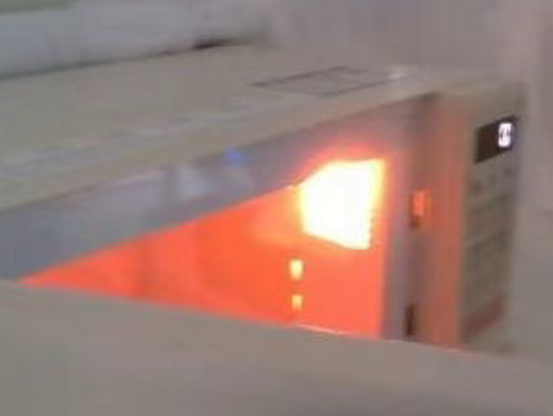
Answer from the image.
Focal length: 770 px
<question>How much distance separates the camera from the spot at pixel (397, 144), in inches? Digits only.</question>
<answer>17.9</answer>
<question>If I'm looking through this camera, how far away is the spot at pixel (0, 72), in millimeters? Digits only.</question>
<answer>547</answer>
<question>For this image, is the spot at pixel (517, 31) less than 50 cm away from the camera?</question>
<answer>No</answer>
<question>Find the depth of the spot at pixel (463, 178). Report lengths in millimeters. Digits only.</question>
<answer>472</answer>
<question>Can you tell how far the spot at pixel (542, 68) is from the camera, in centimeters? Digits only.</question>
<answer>112.2</answer>
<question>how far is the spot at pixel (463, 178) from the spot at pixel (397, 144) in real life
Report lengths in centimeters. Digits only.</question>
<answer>5.1</answer>
